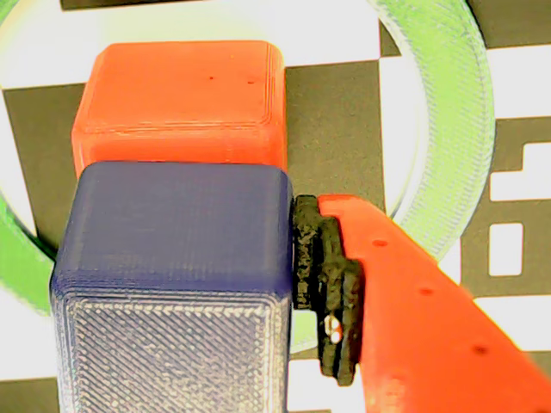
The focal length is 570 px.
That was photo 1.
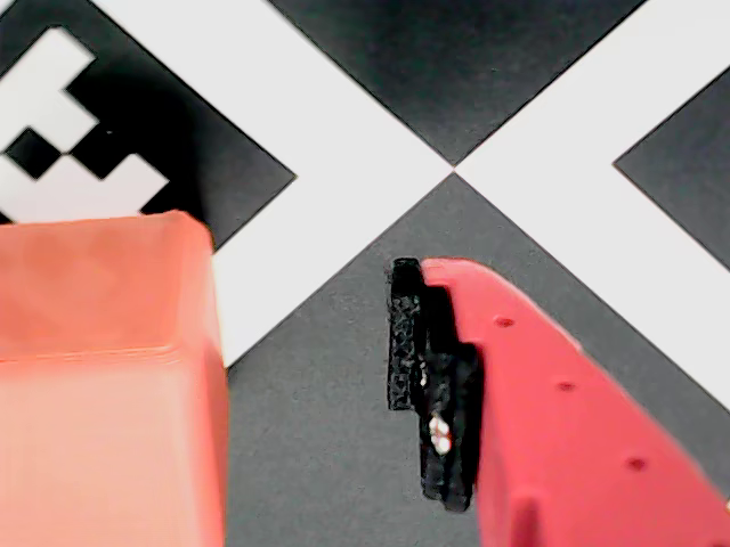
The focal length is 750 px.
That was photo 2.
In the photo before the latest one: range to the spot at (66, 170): 0.079 m
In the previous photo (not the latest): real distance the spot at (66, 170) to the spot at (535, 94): 0.065 m
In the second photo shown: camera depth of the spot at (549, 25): 0.098 m
